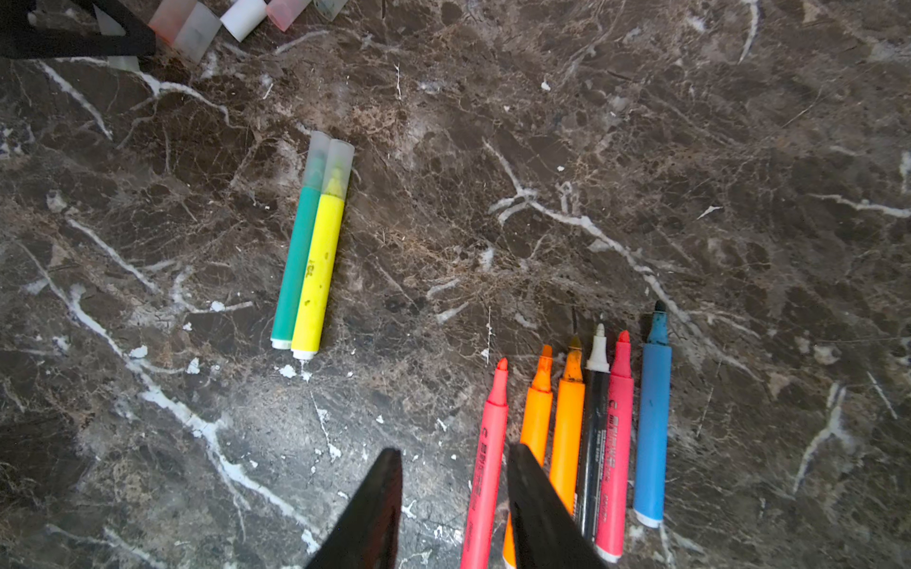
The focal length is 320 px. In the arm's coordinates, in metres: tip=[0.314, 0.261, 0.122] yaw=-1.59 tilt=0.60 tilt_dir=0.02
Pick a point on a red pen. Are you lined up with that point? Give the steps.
Red pen: at (485, 482)
Going straight down, the gripper lands at: (459, 392)
Error right in the picture ≈ 0.017 m
Error up in the picture ≈ -0.047 m
Picture right, in the arm's axes = (cos(yaw), sin(yaw)) = (cos(-1.59), sin(-1.59)) = (-0.019, -1.000)
Picture up, in the arm's axes = (-sin(yaw), cos(yaw)) = (1.000, -0.019)
Move = error right * picture right + error up * picture up = 0.017 * (-0.019, -1.000) + (-0.047) * (1.000, -0.019) = (-0.047, -0.016) m
Goal = tip + move = (0.314, 0.261) + (-0.047, -0.016) = (0.267, 0.245) m
Length of the move = sqrt((-0.047)^2 + (-0.016)^2) = 0.050 m
Lined up (within 0.02 m)? 0.050 >= 0.02, so no
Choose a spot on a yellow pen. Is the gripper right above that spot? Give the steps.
Yellow pen: at (318, 277)
Going straight down, the gripper lands at: (459, 392)
Error right in the picture ≈ -0.089 m
Error up in the picture ≈ 0.066 m
Picture right, in the arm's axes = (cos(yaw), sin(yaw)) = (cos(-1.59), sin(-1.59)) = (-0.019, -1.000)
Picture up, in the arm's axes = (-sin(yaw), cos(yaw)) = (1.000, -0.019)
Move = error right * picture right + error up * picture up = -0.089 * (-0.019, -1.000) + 0.066 * (1.000, -0.019) = (0.068, 0.088) m
Goal = tip + move = (0.314, 0.261) + (0.068, 0.088) = (0.382, 0.349) m
Length of the move = sqrt(0.068^2 + 0.088^2) = 0.111 m
Lined up (within 0.02 m)? 0.111 >= 0.02, so no
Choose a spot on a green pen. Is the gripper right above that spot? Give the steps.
Green pen: at (302, 234)
Going straight down, the gripper lands at: (459, 392)
Error right in the picture ≈ -0.101 m
Error up in the picture ≈ 0.092 m
Picture right, in the arm's axes = (cos(yaw), sin(yaw)) = (cos(-1.59), sin(-1.59)) = (-0.019, -1.000)
Picture up, in the arm's axes = (-sin(yaw), cos(yaw)) = (1.000, -0.019)
Move = error right * picture right + error up * picture up = -0.101 * (-0.019, -1.000) + 0.092 * (1.000, -0.019) = (0.094, 0.099) m
Goal = tip + move = (0.314, 0.261) + (0.094, 0.099) = (0.408, 0.360) m
Length of the move = sqrt(0.094^2 + 0.099^2) = 0.137 m
Lined up (within 0.02 m)? 0.137 >= 0.02, so no
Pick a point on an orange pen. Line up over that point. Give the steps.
Orange pen: at (539, 401)
Going straight down, the gripper lands at: (459, 392)
Error right in the picture ≈ 0.048 m
Error up in the picture ≈ -0.002 m
Picture right, in the arm's axes = (cos(yaw), sin(yaw)) = (cos(-1.59), sin(-1.59)) = (-0.019, -1.000)
Picture up, in the arm's axes = (-sin(yaw), cos(yaw)) = (1.000, -0.019)
Move = error right * picture right + error up * picture up = 0.048 * (-0.019, -1.000) + (-0.002) * (1.000, -0.019) = (-0.003, -0.048) m
Goal = tip + move = (0.314, 0.261) + (-0.003, -0.048) = (0.311, 0.213) m
Length of the move = sqrt((-0.003)^2 + (-0.048)^2) = 0.048 m
Lined up before the move (within 0.02 m)? 0.048 >= 0.02, so no
